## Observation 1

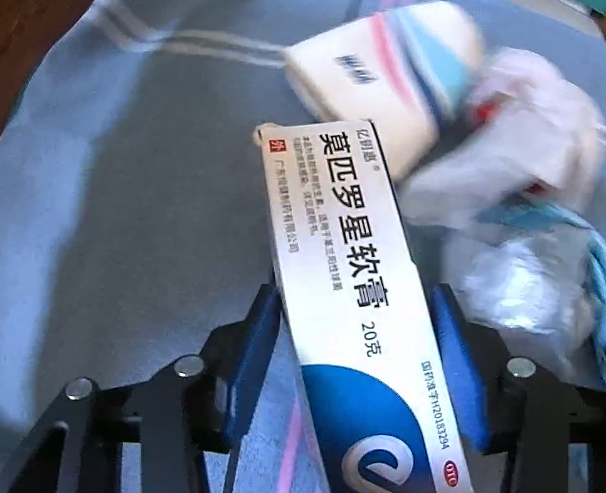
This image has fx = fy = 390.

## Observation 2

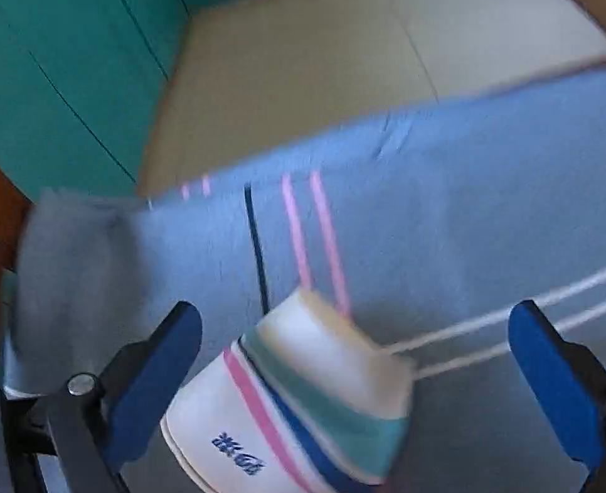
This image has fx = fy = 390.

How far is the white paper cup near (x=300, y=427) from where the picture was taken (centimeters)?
Somewhere near 11.1 centimetres.

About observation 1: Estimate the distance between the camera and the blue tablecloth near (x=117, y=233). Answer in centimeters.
That's 15.5 centimetres.

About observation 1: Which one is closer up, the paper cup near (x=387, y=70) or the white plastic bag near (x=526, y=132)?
That's the white plastic bag.

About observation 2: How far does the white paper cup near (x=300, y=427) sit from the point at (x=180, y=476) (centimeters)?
Somewhere around 8.2 centimetres.

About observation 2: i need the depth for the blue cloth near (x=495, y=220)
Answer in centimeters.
I'd estimate 14.7 centimetres.

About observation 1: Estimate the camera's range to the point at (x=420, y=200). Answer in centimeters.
Roughly 13.1 centimetres from the viewpoint.

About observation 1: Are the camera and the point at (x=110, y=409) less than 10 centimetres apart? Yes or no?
Yes.

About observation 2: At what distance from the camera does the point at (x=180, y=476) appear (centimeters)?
Close to 14.7 centimetres.

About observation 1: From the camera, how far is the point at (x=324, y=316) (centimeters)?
Around 9.7 centimetres.

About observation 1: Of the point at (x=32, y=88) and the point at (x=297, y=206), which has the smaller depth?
Looks like the point at (x=297, y=206).

